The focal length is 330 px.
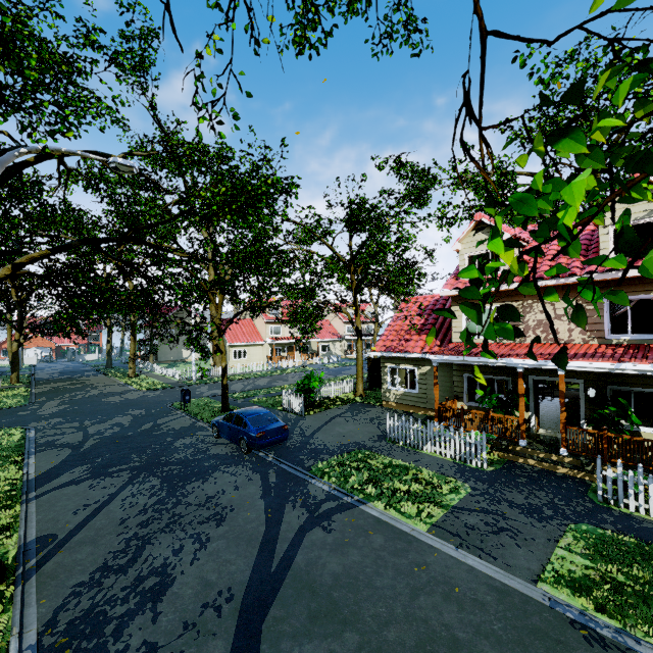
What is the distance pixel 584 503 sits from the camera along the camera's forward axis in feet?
28.0

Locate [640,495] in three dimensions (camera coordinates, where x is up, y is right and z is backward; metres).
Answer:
(-4.15, 7.71, -8.02)

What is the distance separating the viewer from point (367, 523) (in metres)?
8.10

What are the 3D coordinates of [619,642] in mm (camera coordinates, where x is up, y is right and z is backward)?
(-4791, 4450, -4953)

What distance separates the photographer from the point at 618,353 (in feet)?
33.2

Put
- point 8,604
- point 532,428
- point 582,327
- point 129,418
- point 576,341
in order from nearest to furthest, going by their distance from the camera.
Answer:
point 582,327 → point 8,604 → point 576,341 → point 532,428 → point 129,418

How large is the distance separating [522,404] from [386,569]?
25.8 ft

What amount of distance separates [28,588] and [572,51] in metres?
13.6

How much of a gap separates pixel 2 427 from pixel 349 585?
21.5 metres

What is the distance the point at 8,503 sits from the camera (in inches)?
373

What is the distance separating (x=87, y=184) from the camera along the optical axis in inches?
650

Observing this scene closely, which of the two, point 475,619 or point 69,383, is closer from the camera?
point 475,619

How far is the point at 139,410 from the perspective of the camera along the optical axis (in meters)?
20.8

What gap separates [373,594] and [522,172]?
33350 mm

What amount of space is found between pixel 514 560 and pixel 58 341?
9175cm

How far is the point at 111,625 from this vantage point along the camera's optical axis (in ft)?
17.7

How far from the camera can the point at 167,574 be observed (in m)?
6.53

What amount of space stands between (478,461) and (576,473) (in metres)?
2.73

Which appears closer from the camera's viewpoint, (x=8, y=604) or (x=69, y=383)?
(x=8, y=604)

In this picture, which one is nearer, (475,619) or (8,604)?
(475,619)

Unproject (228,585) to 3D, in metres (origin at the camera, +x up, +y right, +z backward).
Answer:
(-4.93, -1.88, -6.22)

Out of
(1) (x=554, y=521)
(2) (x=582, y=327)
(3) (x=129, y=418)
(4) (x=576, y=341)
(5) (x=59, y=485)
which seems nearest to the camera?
(2) (x=582, y=327)

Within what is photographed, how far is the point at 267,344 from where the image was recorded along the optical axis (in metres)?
45.0
